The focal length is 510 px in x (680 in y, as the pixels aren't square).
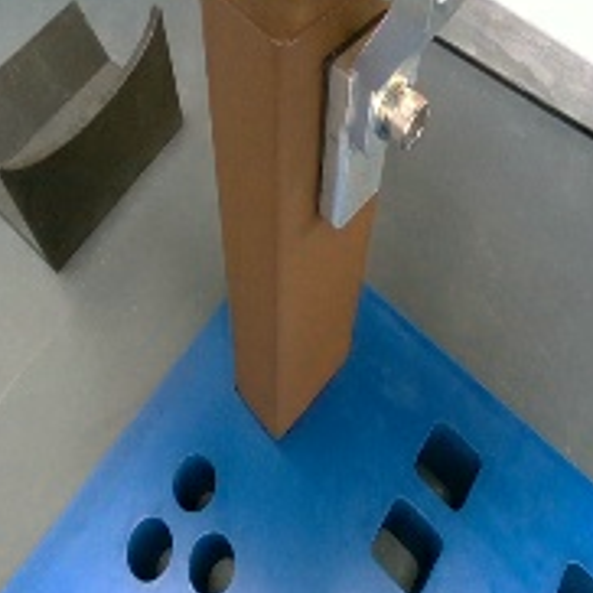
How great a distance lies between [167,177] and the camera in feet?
1.143

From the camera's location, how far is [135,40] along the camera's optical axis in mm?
402

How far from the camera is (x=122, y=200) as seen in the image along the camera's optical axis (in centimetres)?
34.2

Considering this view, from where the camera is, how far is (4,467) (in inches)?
10.82

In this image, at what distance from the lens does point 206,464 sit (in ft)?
0.762

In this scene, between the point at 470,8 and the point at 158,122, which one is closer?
the point at 158,122

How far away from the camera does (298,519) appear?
217mm

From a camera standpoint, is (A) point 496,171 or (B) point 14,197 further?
(A) point 496,171

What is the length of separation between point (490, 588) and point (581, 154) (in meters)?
0.250

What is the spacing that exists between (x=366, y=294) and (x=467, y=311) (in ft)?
0.283

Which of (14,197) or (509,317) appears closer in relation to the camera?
(14,197)

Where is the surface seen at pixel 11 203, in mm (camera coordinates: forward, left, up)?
(333, 191, 47)

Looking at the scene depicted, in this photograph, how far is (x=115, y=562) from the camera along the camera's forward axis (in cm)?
21.0

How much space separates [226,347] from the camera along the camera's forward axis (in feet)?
0.809

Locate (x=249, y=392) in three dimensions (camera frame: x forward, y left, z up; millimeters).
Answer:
(228, 21, -32)

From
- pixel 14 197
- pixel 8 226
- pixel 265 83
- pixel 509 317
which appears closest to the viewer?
pixel 265 83

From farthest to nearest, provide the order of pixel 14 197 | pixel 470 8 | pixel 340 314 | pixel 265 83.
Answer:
pixel 470 8 > pixel 14 197 > pixel 340 314 > pixel 265 83

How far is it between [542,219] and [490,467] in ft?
0.535

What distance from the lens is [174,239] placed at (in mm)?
330

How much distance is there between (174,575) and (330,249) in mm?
120

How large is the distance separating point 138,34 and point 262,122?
0.331 m

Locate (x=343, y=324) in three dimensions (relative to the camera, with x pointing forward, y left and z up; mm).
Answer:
(221, -20, -9)

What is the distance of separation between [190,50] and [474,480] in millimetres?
311
